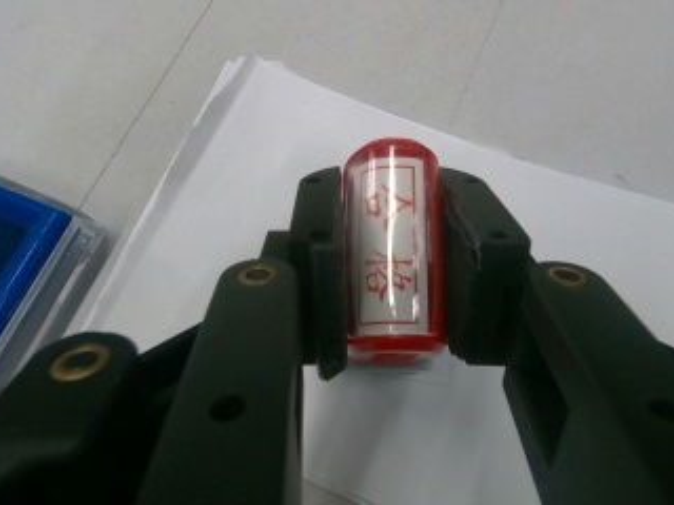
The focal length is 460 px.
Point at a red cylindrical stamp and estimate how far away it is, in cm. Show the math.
Pixel: (390, 186)
Edge pixels: (390, 139), (397, 362)
Size in the image = √((397 - 390)² + (362 - 139)²) = 223 px
True size ≈ 5.1 cm
Distance from the camera = focal length · true size / size in the image = 460 · 5.1 / 223 = 10.5 cm
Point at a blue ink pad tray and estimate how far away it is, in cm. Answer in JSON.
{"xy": [3, 247], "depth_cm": 11.7}
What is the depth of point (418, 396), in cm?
12.1
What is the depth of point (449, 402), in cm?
12.1
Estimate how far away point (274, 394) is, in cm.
5.6
